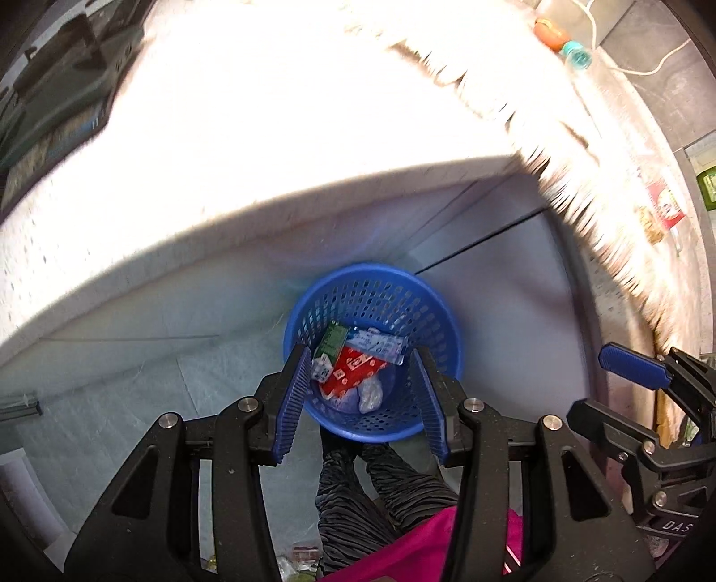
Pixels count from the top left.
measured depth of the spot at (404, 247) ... 447 mm.
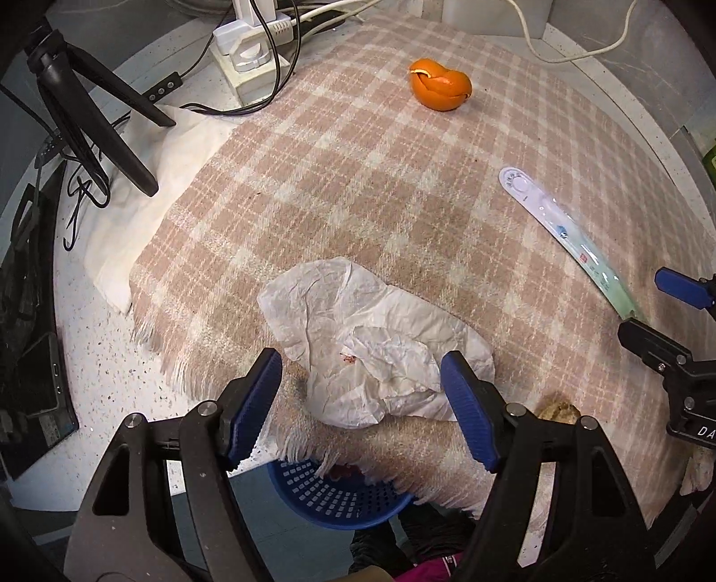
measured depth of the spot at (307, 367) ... 130 mm.
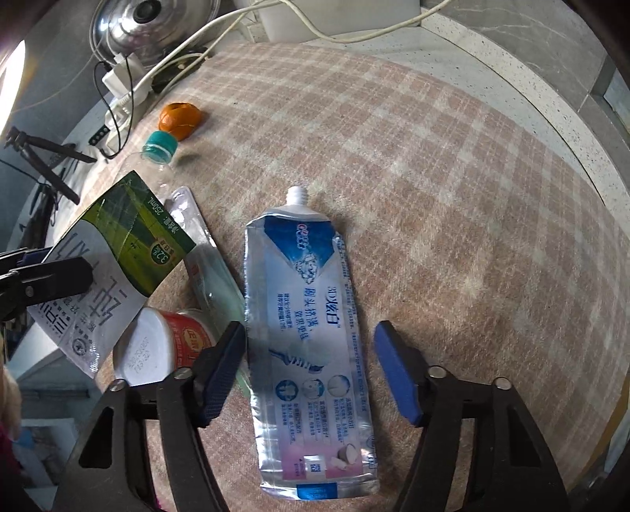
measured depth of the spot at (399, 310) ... 123 mm.
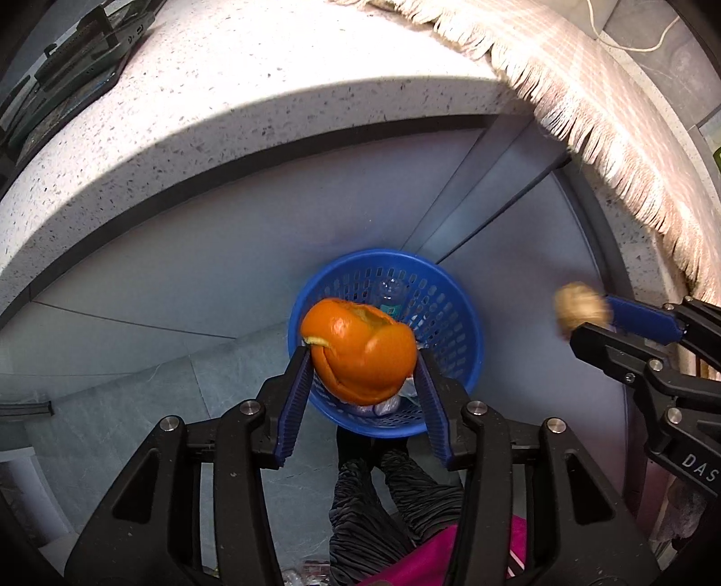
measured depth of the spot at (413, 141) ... 173 mm.
